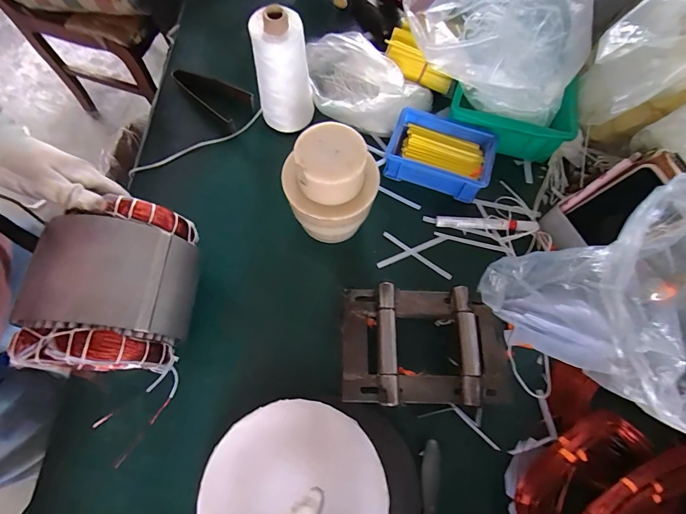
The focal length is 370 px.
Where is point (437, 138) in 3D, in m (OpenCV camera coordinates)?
(0.140, -0.176, 0.546)

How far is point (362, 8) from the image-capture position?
0.65 meters

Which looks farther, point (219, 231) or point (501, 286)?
point (219, 231)

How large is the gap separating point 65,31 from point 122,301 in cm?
118.4

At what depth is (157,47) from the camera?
5.350ft

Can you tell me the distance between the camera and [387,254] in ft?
1.70

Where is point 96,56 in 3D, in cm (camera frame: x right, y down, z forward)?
(-106.3, -86.4, 159.2)

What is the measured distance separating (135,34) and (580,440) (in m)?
1.32

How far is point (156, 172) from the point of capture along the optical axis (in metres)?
0.55

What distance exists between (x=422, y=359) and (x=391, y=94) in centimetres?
37.9

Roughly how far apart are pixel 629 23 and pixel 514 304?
355mm

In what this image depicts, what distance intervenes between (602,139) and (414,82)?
11.19 inches

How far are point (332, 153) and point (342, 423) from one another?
0.31 m

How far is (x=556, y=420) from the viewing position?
1.382ft

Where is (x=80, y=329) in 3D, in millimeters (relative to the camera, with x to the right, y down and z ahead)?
(-232, 64, 326)

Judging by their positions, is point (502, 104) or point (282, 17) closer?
point (282, 17)

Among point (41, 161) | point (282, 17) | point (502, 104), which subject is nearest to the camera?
point (41, 161)

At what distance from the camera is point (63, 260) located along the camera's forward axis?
0.34 metres

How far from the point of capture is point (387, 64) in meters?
0.56

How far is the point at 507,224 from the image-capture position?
0.52 meters

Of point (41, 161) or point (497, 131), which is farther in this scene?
point (497, 131)

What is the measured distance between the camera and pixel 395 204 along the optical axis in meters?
0.55

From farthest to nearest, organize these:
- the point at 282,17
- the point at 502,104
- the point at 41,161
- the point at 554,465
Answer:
the point at 502,104
the point at 282,17
the point at 554,465
the point at 41,161
